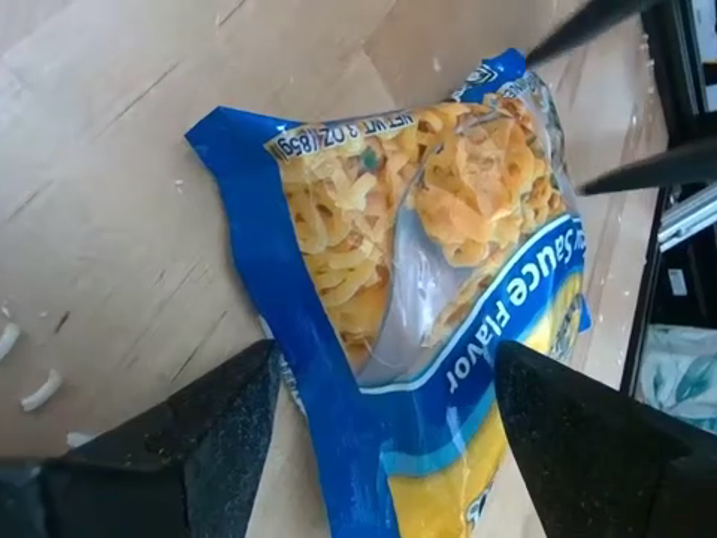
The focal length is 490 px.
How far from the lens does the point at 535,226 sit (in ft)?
0.43

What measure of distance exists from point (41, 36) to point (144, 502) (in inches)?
3.05

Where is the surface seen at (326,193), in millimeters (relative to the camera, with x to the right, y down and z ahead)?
(-7, -15, 99)

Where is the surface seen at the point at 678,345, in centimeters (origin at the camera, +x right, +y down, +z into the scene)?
(142.8, 34.4, 219.6)

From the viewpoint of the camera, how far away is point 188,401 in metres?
0.07

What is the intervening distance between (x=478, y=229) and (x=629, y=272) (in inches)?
11.11

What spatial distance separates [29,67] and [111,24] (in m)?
0.02

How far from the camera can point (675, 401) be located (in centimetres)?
212.0

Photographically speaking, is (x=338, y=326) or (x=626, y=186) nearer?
(x=338, y=326)

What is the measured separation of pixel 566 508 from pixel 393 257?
56 mm

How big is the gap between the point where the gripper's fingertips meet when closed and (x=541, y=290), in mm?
51

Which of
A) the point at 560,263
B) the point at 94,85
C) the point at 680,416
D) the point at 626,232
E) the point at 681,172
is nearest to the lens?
the point at 94,85

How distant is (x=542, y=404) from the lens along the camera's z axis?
85 mm

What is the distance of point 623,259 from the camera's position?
0.34 m

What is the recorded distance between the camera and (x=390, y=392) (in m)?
0.10

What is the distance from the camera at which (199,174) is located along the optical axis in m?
0.10

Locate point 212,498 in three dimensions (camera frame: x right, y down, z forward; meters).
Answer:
(-0.021, 0.033, 0.068)

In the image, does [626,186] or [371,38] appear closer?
[371,38]

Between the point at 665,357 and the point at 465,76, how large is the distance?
2.47 m

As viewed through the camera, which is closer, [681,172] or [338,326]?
[338,326]

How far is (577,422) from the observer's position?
0.247ft

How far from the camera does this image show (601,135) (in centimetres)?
30.5

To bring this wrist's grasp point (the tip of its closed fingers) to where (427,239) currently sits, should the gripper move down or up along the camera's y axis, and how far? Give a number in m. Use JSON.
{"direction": "up", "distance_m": 0.027}

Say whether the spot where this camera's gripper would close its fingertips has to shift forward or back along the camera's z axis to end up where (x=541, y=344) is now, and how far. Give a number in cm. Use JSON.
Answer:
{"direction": "forward", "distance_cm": 2.3}

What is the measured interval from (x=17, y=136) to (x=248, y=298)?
53 millimetres

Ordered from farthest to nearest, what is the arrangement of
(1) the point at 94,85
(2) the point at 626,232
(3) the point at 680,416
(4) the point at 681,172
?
(3) the point at 680,416
(2) the point at 626,232
(4) the point at 681,172
(1) the point at 94,85

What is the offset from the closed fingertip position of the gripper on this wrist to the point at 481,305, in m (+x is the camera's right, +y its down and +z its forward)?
(0.023, -0.012, 0.006)
